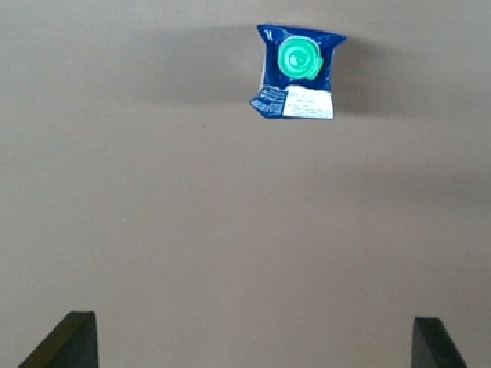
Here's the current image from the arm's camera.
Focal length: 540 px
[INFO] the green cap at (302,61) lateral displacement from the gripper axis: right by 2.0 cm
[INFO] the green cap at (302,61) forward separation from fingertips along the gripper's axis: 25.4 cm
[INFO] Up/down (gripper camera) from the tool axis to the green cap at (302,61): up
